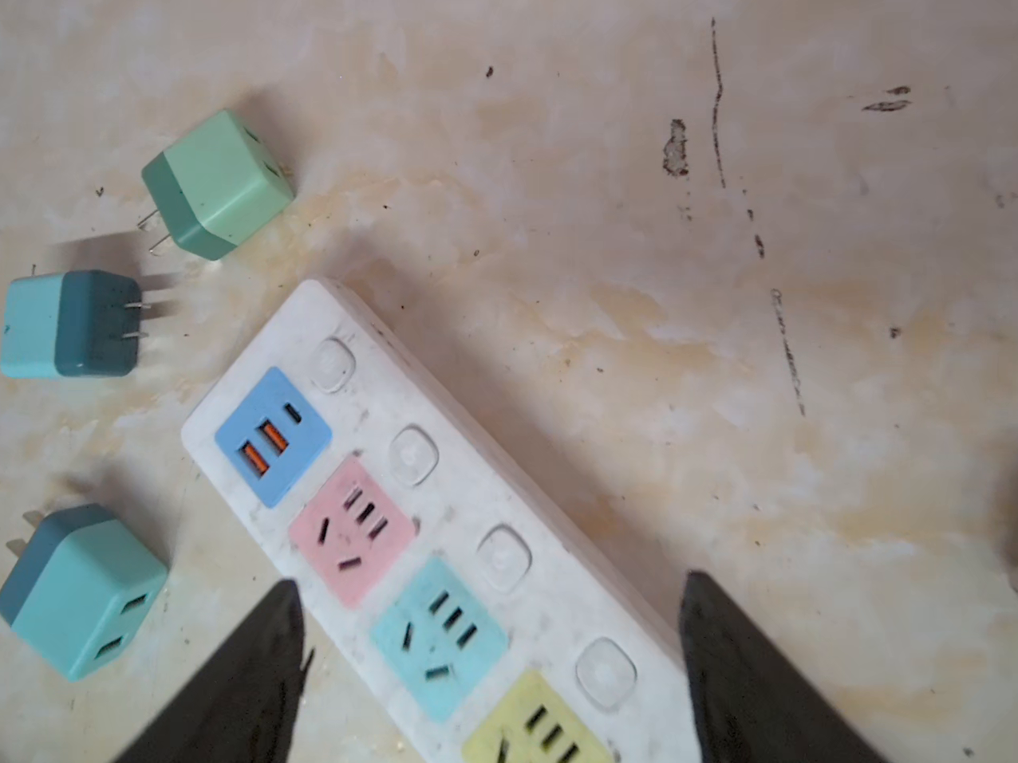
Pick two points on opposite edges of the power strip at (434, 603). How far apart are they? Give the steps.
True span ≈ 8.2 cm
Opposite edges: (358, 675), (547, 497)
Span in pixels = sqrt((547 - 358)^2 + (675 - 497)^2) = 260 px
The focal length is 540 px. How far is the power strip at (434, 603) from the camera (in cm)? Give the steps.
Distance = focal length * true span / span in pixels = 540 * 8.2 / 260 = 17.0 cm
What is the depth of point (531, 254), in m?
0.212
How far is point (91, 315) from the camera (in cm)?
21.8
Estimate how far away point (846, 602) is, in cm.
17.5
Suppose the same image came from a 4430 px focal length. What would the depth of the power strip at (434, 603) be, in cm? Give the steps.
Distance = focal length * true span / span in pixels = 4430 * 8.2 / 260 = 139.7 cm
